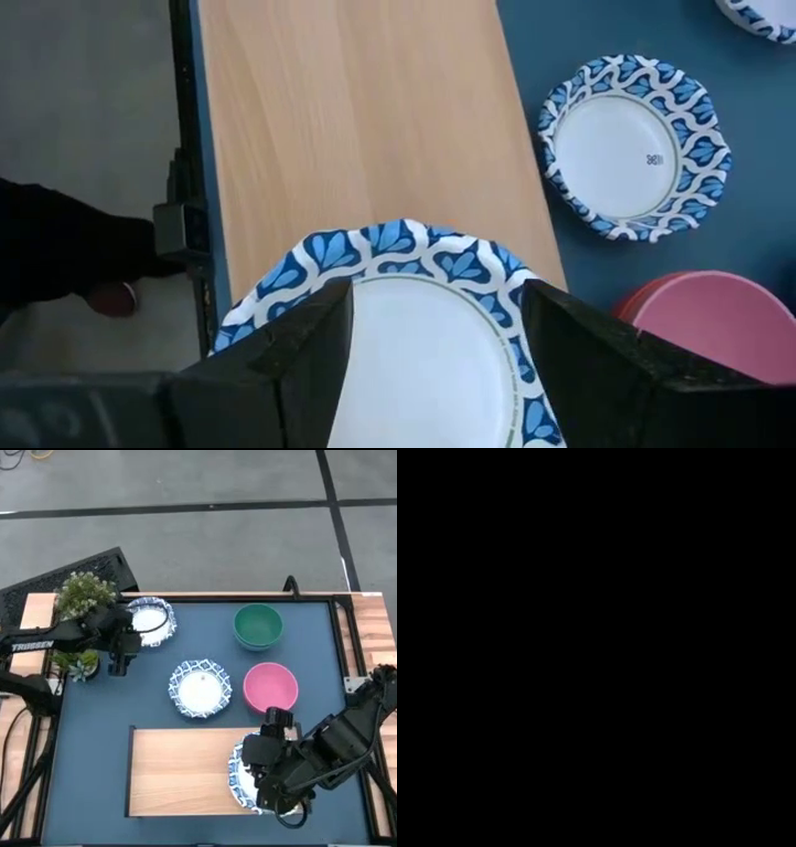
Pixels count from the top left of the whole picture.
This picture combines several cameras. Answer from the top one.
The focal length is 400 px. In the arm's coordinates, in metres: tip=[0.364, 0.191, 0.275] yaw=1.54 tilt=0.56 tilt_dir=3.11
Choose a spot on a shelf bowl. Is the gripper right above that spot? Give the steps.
Shelf bowl: pixel (410, 311)
Going straight down, the gripper lands at: (424, 301)
Offset right in the picture ≈ -0.007 m
Offset up in the picture ≈ -0.005 m
Picture right, in the arm's axes = (cos(yaw), sin(yaw)) = (cos(1.54), sin(1.54)) = (0.031, 1.000)
Picture up, in the arm's axes = (-sin(yaw), cos(yaw)) = (-1.000, 0.031)
Move = offset right × picture right + offset up × picture up = -0.007 × (0.031, 1.000) + (-0.005) × (-1.000, 0.031) = (0.005, -0.007) m
Goal = tip + move = (0.364, 0.191) + (0.005, -0.007) = (0.369, 0.184) m
Length of the move = √(0.005² + (-0.007)²) = 0.009 m
Lined up (within 0.02 m)? 0.009 < 0.02, so yes
